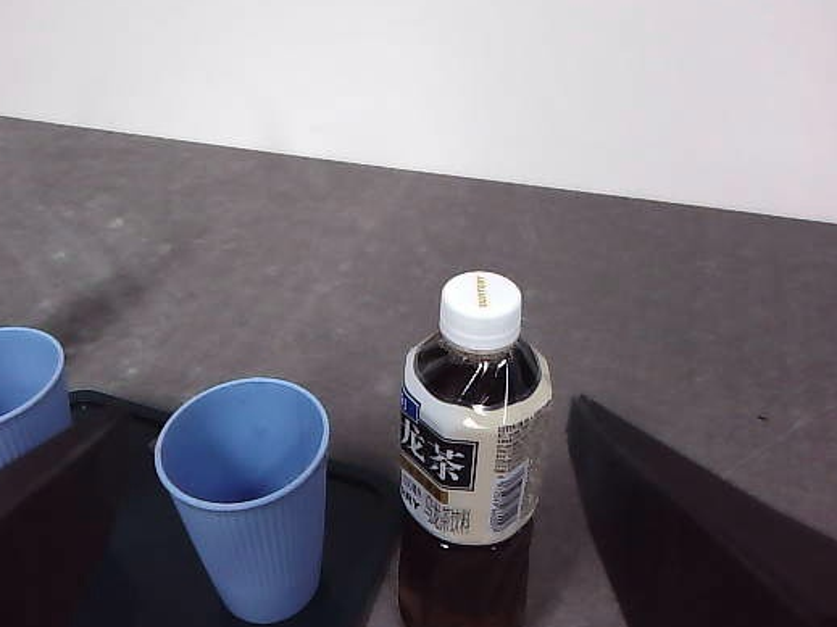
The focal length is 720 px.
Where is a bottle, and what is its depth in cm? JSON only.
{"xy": [476, 384], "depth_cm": 27.7}
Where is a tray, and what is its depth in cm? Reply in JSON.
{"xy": [150, 589], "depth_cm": 40.0}
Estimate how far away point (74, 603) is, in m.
0.104
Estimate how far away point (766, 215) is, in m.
0.698
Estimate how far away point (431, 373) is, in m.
0.287
